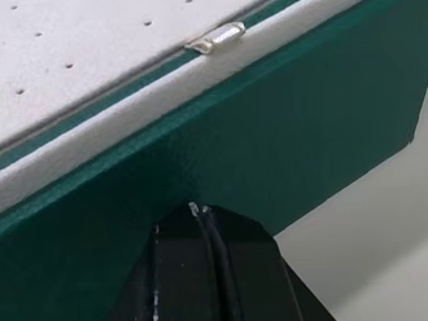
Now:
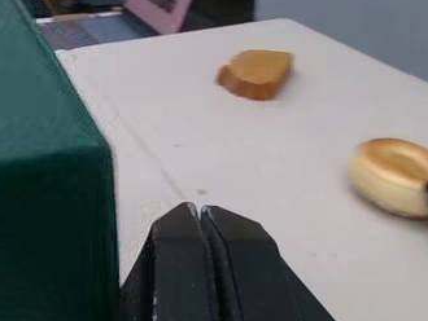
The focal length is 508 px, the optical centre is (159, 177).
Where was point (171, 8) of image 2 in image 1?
out of view
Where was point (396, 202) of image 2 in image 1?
out of view
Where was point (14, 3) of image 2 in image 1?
out of view
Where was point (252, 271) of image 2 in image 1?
on the gripper
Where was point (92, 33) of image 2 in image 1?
out of view
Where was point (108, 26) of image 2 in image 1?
out of view
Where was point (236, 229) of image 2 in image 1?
on the gripper
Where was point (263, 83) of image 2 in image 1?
out of view
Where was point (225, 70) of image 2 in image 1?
out of view
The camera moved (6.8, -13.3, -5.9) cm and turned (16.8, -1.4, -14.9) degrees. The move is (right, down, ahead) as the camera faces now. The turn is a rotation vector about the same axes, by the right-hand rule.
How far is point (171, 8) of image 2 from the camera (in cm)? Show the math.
Same point in image 1: out of view, so can't triangulate
Estimated depth ≈ 114.7 cm
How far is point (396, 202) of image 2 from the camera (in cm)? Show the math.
Same point in image 1: out of view, so can't triangulate
Estimated depth ≈ 39.9 cm
